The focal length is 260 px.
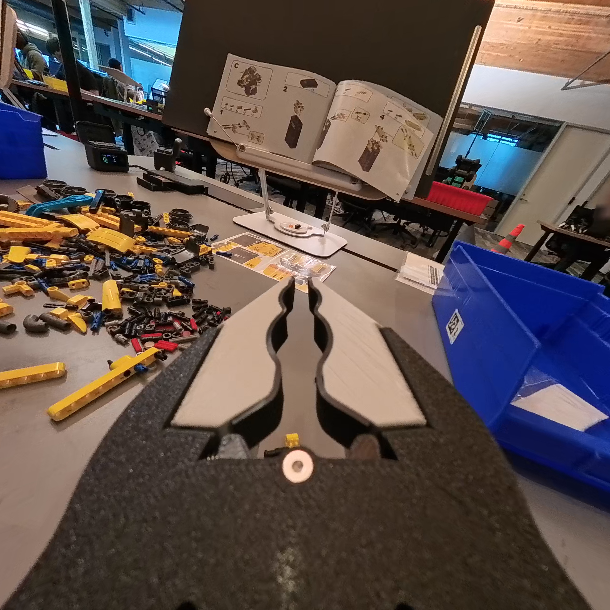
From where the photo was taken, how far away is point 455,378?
272 mm

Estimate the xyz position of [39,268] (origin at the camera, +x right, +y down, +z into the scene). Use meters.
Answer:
(-0.273, -0.038, 0.264)

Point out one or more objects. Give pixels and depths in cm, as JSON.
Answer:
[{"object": "blue bin", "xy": [528, 346], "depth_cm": 17.3}]

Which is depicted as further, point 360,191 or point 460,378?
point 360,191

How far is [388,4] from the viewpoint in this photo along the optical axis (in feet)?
1.234

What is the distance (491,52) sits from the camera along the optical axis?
449.4cm

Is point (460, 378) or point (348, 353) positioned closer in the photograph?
point (348, 353)

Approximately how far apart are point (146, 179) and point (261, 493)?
2.394 ft

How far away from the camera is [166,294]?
275mm

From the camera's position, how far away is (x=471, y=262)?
1.005 feet

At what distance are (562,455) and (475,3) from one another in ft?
1.932

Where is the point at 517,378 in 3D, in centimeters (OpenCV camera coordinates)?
(14.5, 5.0, 17.5)

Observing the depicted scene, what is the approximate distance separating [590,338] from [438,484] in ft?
1.520

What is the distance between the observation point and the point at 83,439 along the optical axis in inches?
6.00

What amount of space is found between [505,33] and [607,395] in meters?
6.824

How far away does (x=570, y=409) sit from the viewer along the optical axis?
0.265 metres

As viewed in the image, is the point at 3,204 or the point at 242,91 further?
the point at 242,91

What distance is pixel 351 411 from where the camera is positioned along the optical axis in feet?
0.220
